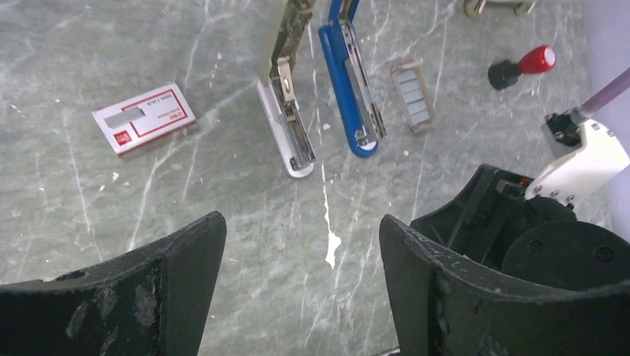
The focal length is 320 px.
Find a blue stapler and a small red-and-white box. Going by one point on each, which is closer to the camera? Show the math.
Blue stapler: pixel (362, 118), depth ~ 34.5 cm
Small red-and-white box: pixel (138, 120), depth ~ 25.9 cm
Comparison: 25.9 < 34.5
Answer: small red-and-white box
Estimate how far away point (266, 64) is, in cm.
28.1
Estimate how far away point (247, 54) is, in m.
0.321
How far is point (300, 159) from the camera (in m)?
0.311
